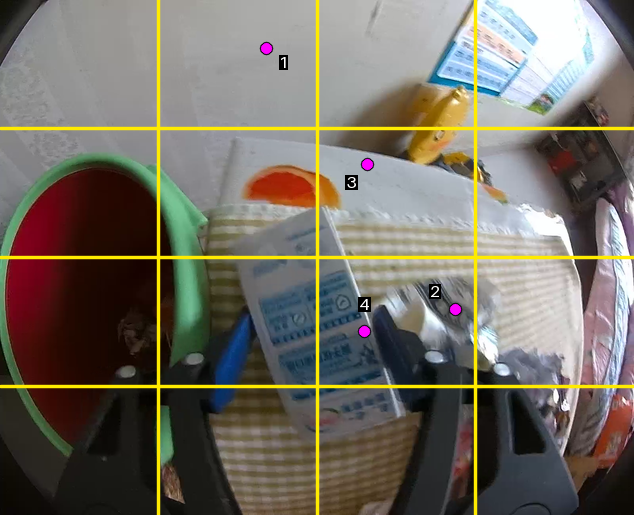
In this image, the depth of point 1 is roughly 22.7 cm.
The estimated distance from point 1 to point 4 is 33.0 cm.
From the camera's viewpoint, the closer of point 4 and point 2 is point 4.
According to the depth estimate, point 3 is 19.7 cm from the camera.
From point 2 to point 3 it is 13.5 cm.
